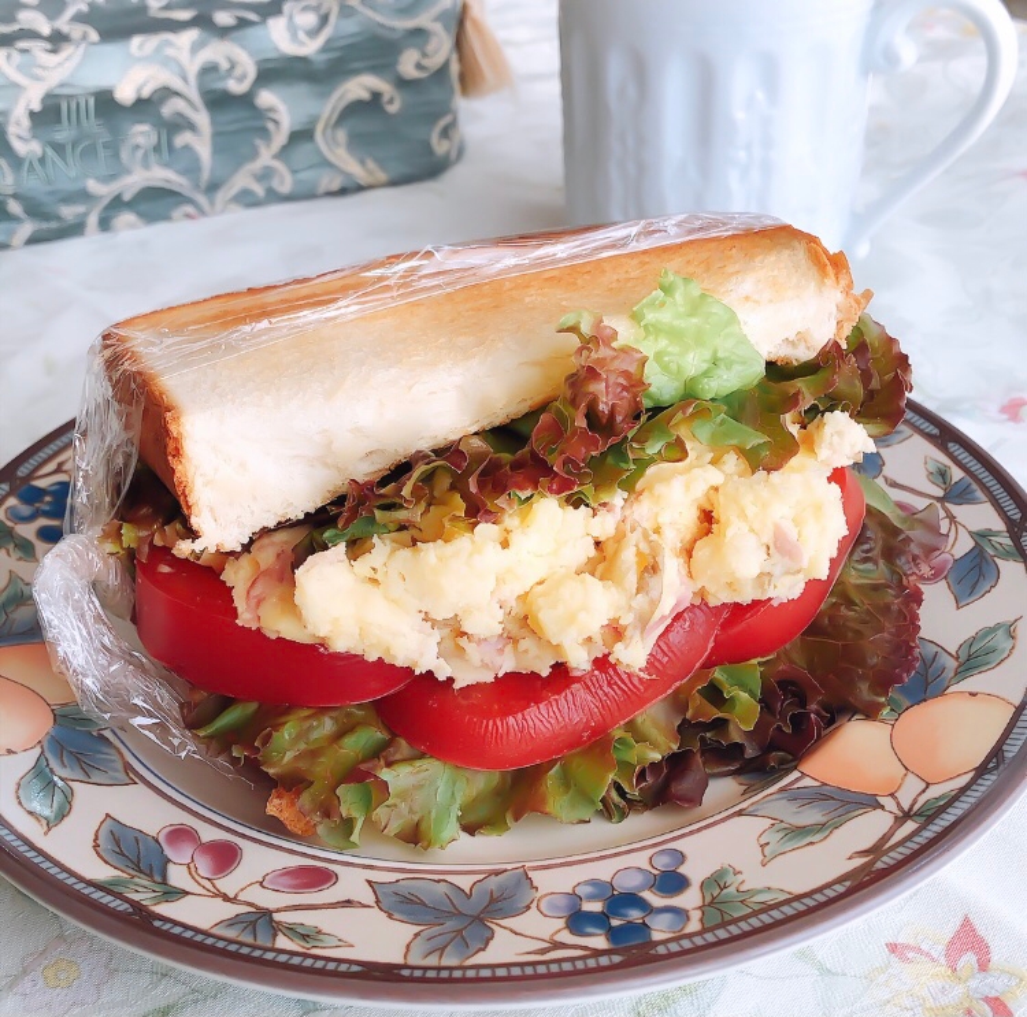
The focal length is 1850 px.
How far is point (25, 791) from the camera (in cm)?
29.7
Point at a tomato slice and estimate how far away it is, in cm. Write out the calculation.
Location: (545, 702)
Edge pixels: (400, 735), (707, 653)
Size in pixels = sqrt((707 - 400)^2 + (735 - 653)^2) = 318 px
Actual size: about 5.2 cm
Depth = focal length * actual size / size in pixels = 1850 * 5.2 / 318 = 30.3 cm
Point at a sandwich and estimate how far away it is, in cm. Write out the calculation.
Location: (518, 522)
Edge pixels: (107, 549), (929, 522)
Size in pixels = sqrt((929 - 107)^2 + (549 - 522)^2) = 822 px
Actual size: about 13.5 cm
Depth = focal length * actual size / size in pixels = 1850 * 13.5 / 822 = 30.4 cm
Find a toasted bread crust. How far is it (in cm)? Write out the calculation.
Location: (425, 346)
Edge pixels: (140, 412), (841, 259)
Size in pixels = sqrt((841 - 140)^2 + (412 - 259)^2) = 718 px
Actual size: about 12.0 cm
Depth = focal length * actual size / size in pixels = 1850 * 12.0 / 718 = 30.9 cm
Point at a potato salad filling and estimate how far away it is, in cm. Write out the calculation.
Location: (568, 565)
Edge pixels: (245, 620), (837, 511)
Size in pixels = sqrt((837 - 245)^2 + (620 - 511)^2) = 602 px
Actual size: about 9.7 cm
Depth = focal length * actual size / size in pixels = 1850 * 9.7 / 602 = 29.8 cm
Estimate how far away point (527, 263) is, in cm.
33.0
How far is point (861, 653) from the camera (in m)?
0.321
